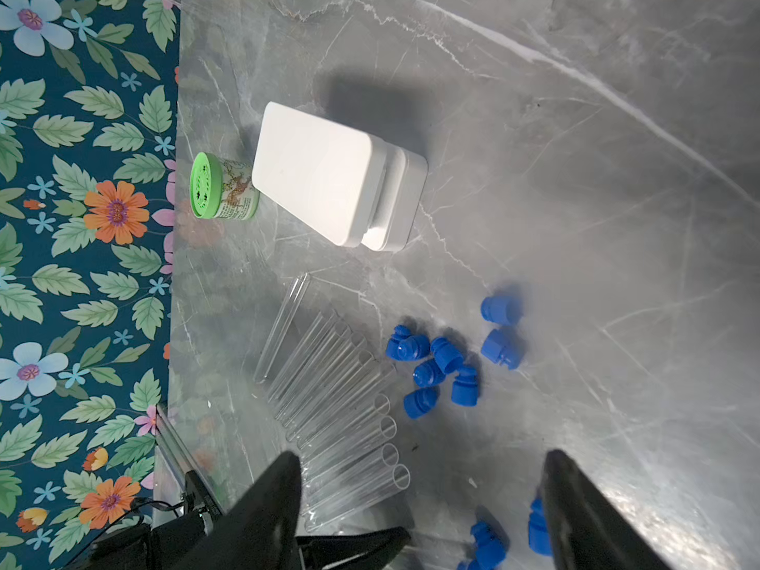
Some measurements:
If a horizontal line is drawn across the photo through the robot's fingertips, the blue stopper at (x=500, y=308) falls above it.
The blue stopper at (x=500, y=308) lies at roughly 18.5 centimeters from the camera.
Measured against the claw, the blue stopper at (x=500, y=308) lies right.
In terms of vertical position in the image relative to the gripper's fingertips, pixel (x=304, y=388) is further up.
